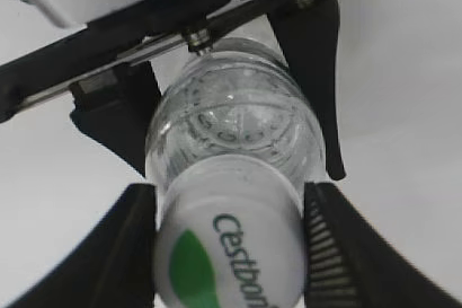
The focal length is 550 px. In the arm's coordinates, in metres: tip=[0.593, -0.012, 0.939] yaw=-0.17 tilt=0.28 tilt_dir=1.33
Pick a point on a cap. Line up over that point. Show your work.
Cap: at (229, 266)
Going straight down, the gripper lands at: (231, 225)
Error right in the picture ≈ -0.001 m
Error up in the picture ≈ -0.002 m
Picture right, in the arm's axes = (cos(yaw), sin(yaw)) = (cos(-0.17), sin(-0.17)) = (0.986, -0.169)
Picture up, in the arm's axes = (-sin(yaw), cos(yaw)) = (0.169, 0.986)
Move = error right · picture right + error up · picture up = -0.001 · (0.986, -0.169) + (-0.002) · (0.169, 0.986) = (-0.001, -0.002) m
New position = tip + move = (0.593, -0.012) + (-0.001, -0.002) = (0.592, -0.014) m
Length of the move = √((-0.001)² + (-0.002)²) = 0.002 m
Lined up before the move (within 0.02 m)? 0.002 < 0.02, so yes
